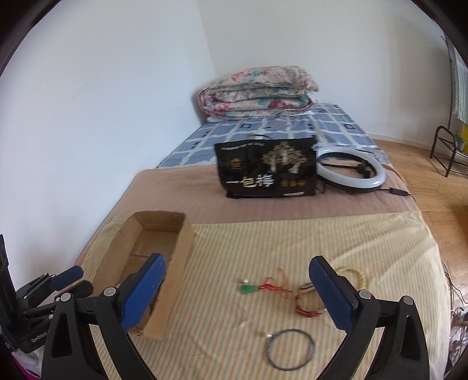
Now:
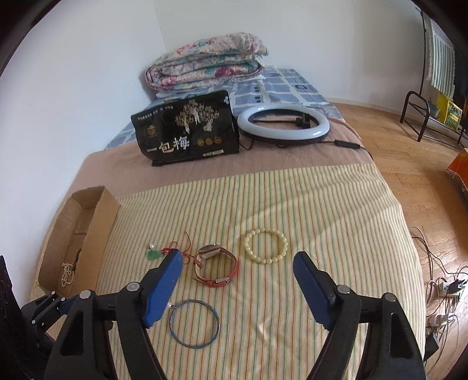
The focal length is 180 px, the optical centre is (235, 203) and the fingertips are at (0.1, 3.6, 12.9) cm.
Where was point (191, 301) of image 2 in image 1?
[289, 330]
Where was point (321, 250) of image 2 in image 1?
[387, 283]
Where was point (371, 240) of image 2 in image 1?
[418, 275]
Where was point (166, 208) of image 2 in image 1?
[255, 244]
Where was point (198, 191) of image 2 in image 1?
[287, 231]
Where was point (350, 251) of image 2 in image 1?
[405, 284]
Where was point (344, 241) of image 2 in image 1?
[401, 277]
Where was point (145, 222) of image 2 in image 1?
[233, 256]
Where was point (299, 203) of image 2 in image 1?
[371, 246]
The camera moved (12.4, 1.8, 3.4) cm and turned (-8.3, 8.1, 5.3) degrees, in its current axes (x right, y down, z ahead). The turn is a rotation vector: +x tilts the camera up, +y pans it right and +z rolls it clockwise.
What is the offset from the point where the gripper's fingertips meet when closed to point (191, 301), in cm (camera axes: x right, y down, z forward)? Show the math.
Same point in image 1: (289, 330)
Lens distortion: too large to triangulate
Depth: about 21.0 cm
Right of the camera: about -6.0 cm
Down from the camera: about 13.1 cm
Offset = (right, down, depth) - fingertips = (-6.0, 13.1, 21.0) - (0.1, 3.6, 12.9) = (-6.1, 9.5, 8.1) cm
Would the fingertips close on that exact spot? no
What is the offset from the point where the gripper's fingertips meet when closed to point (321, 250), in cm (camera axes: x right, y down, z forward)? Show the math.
Same point in image 1: (387, 283)
Lens distortion: too large to triangulate
Depth: about 22.6 cm
Right of the camera: about 12.0 cm
Down from the camera: about 6.6 cm
Offset = (right, down, depth) - fingertips = (12.0, 6.6, 22.6) - (0.1, 3.6, 12.9) = (11.9, 3.0, 9.7) cm
Would the fingertips close on that exact spot? no
